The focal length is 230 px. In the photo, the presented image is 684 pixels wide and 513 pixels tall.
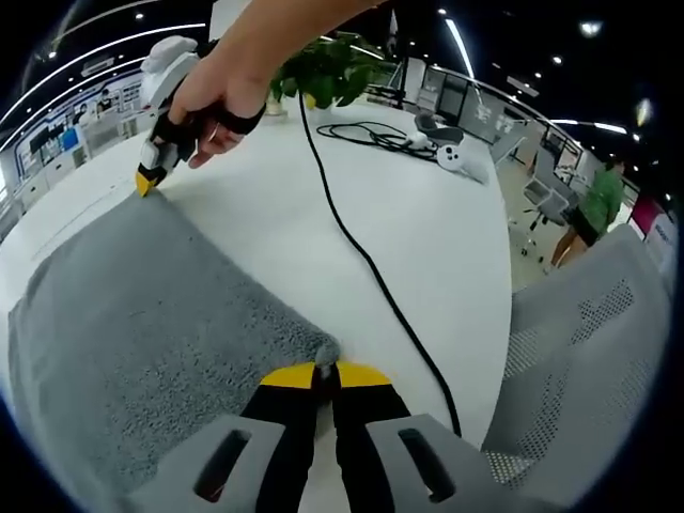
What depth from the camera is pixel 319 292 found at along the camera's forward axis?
6.51 inches

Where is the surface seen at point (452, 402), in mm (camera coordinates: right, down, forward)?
(76, 93, 112)

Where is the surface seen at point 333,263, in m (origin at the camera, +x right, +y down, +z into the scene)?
(-0.002, 0.003, 0.188)

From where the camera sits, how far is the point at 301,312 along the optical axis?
5.96 inches

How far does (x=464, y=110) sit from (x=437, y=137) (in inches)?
261.17

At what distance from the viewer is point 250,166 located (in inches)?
12.02

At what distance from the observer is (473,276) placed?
0.201 metres

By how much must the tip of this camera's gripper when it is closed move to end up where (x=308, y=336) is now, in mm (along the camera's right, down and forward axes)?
(-14, -6, 4)

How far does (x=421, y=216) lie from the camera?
0.864 ft

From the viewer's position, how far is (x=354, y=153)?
39.4 centimetres

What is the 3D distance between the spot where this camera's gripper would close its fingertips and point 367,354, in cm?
2.7

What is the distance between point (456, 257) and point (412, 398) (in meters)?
0.158

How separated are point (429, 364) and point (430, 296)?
0.201 ft

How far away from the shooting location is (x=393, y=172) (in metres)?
0.352

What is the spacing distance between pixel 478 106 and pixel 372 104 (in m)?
5.838

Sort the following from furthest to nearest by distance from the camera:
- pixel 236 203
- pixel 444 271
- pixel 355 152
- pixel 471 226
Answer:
1. pixel 355 152
2. pixel 471 226
3. pixel 236 203
4. pixel 444 271

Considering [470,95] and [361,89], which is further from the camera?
[470,95]

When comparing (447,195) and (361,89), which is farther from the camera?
(361,89)

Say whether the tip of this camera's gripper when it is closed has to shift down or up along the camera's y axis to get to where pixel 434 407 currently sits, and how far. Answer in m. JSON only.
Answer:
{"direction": "down", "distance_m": 0.043}

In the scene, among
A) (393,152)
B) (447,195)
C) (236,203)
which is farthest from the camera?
(393,152)

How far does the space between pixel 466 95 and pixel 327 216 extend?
715.3cm

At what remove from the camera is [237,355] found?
0.373ft

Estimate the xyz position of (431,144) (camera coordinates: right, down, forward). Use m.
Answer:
(0.256, -0.310, 0.512)

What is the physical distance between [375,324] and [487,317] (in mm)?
110

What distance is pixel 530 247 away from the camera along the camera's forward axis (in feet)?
5.862

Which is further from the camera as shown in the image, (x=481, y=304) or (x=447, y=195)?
(x=447, y=195)

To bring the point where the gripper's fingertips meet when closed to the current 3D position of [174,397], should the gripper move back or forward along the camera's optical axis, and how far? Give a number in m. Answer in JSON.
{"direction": "back", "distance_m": 0.038}
